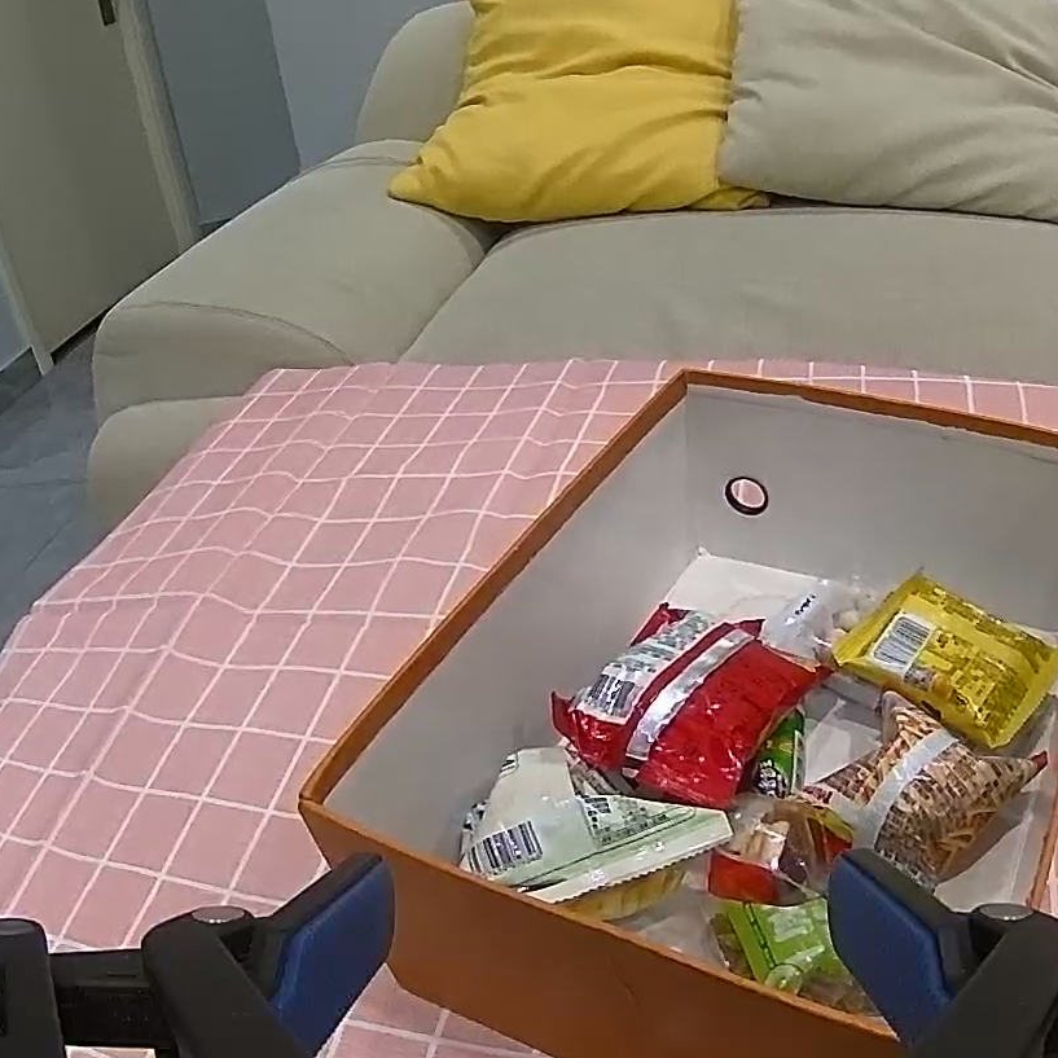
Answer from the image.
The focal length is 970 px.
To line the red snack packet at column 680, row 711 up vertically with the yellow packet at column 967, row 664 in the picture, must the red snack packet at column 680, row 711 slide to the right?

Yes

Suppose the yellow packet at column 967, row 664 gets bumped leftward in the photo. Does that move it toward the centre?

Yes

